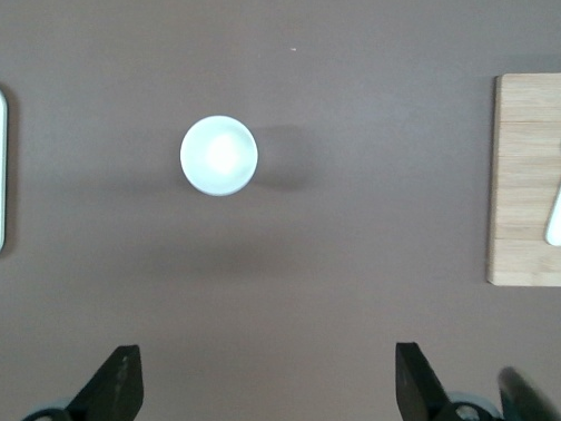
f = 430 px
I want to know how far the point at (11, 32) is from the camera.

507 millimeters.

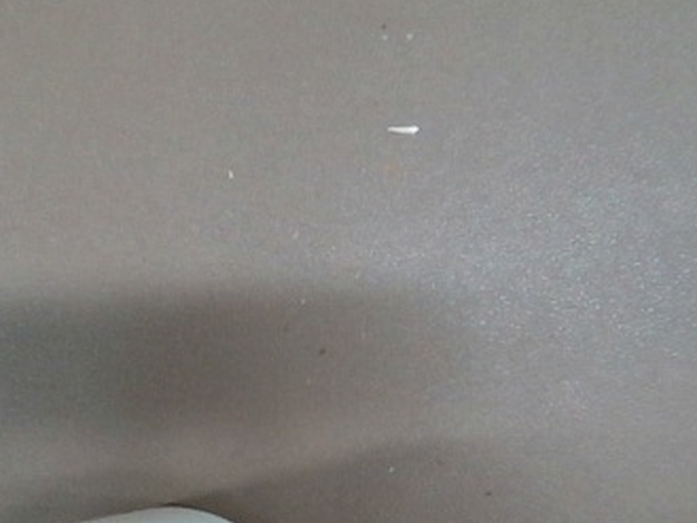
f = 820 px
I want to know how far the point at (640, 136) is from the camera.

184 millimeters.

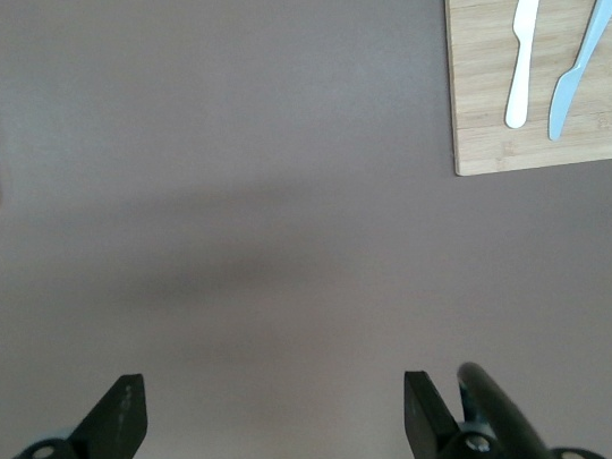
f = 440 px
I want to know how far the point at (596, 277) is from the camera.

552 millimeters.

